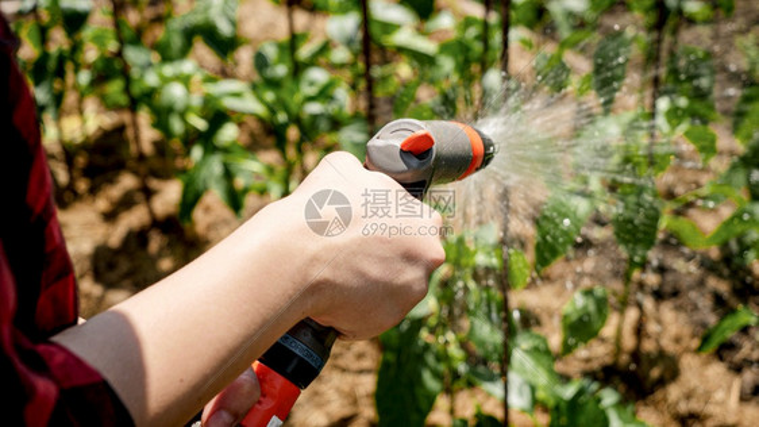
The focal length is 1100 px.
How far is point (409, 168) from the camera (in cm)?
70.8
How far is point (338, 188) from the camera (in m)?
0.69
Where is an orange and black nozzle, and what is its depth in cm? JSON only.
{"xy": [428, 152], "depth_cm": 71.8}
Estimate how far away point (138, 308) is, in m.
0.63
